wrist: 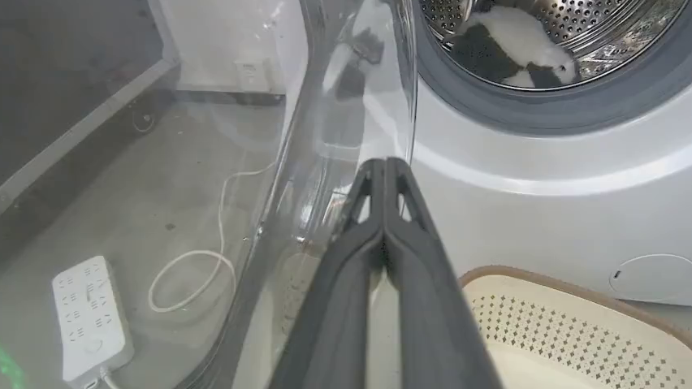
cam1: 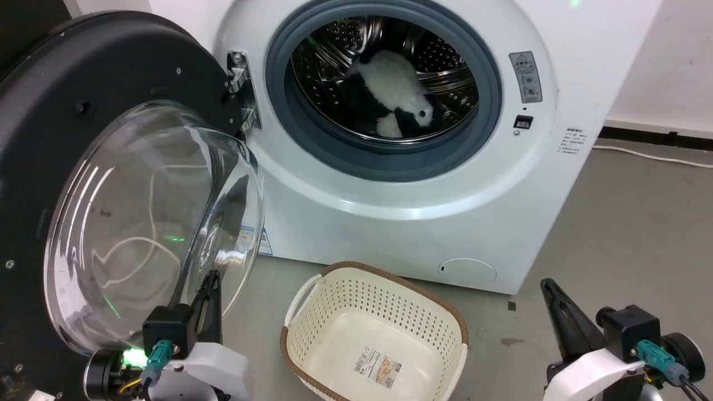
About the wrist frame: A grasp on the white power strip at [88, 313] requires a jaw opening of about 10.0 cm.
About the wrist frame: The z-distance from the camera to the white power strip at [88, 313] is 65.0 cm.
